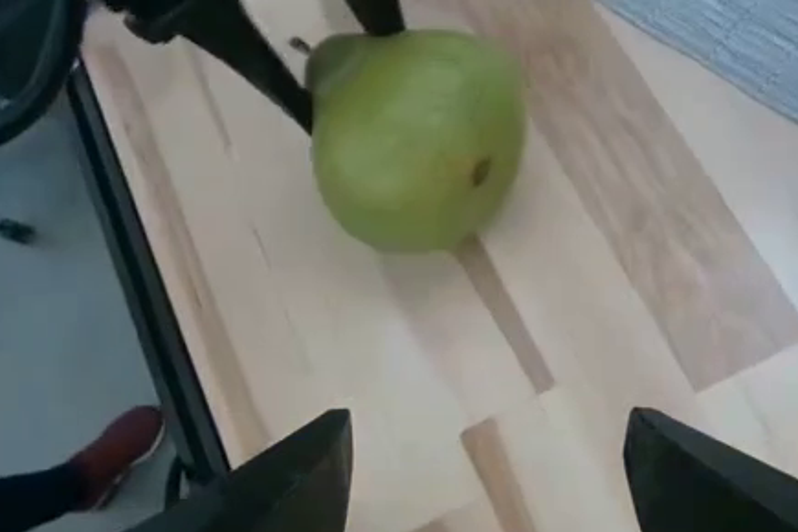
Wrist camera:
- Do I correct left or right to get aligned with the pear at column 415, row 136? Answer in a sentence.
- Horizontally, the pear at column 415, row 136 is offset from the gripper to the left.
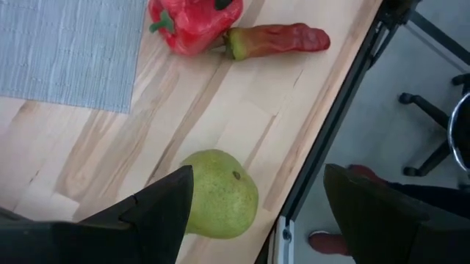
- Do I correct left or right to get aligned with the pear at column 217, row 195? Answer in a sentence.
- Horizontally, the pear at column 217, row 195 is offset from the gripper to the left.
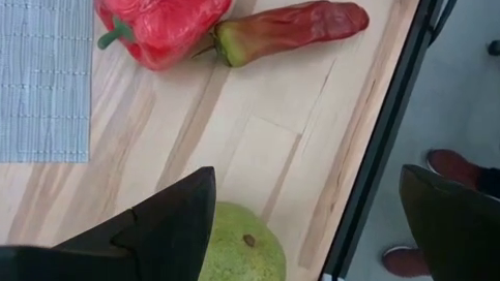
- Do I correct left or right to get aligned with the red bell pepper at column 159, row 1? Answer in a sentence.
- Horizontally, the red bell pepper at column 159, row 1 is offset from the gripper to the left.
